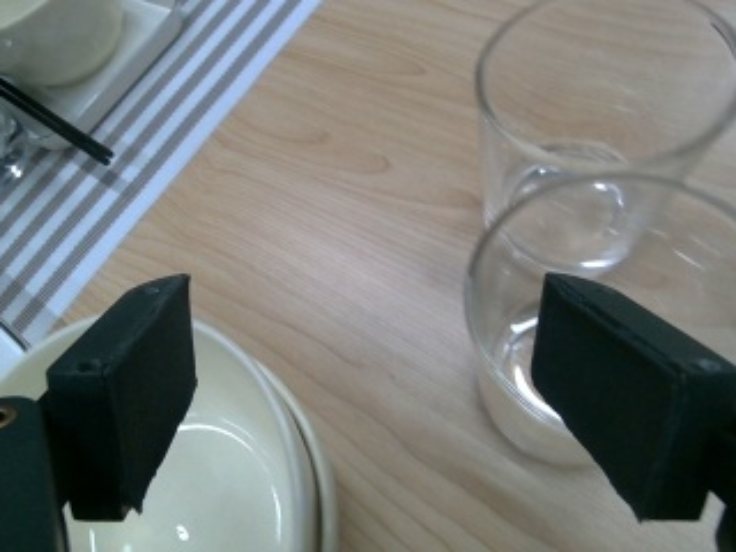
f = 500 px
Between the point at <359, 261> and the point at <477, 77>, the one lying at greater depth is the point at <359, 261>.
Between the point at <364, 162> and the point at <295, 403>, the one lying at greater depth is the point at <364, 162>.
The camera sees the point at <247, 336> at a depth of 23cm.
